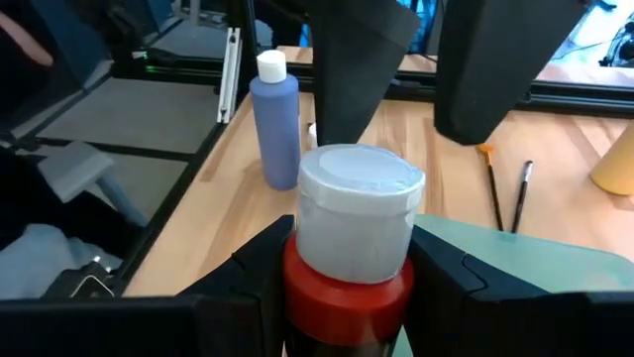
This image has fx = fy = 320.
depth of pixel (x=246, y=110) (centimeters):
53.5
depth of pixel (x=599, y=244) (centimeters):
34.1
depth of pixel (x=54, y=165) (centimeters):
54.2
